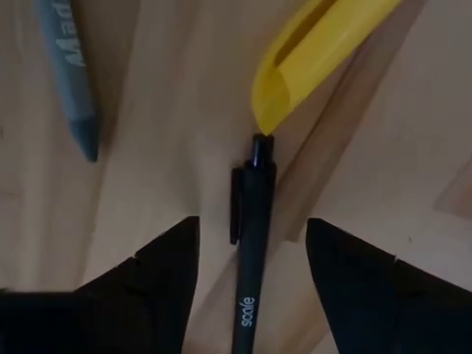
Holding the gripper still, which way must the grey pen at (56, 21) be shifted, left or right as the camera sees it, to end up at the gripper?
Right
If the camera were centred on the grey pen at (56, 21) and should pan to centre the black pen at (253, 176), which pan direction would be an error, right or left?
Left
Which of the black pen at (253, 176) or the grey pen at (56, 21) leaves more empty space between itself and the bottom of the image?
The grey pen
